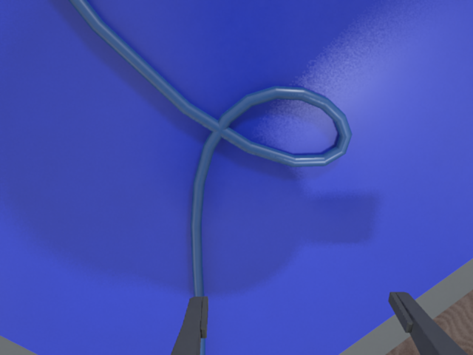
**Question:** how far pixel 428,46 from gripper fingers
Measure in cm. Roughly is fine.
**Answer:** approximately 9 cm

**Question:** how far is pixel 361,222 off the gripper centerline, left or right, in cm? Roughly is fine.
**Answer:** 3 cm to the right

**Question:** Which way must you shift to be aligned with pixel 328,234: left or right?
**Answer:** right

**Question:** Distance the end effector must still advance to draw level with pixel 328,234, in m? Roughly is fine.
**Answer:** approximately 0.03 m

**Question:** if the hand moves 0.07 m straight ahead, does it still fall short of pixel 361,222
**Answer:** no

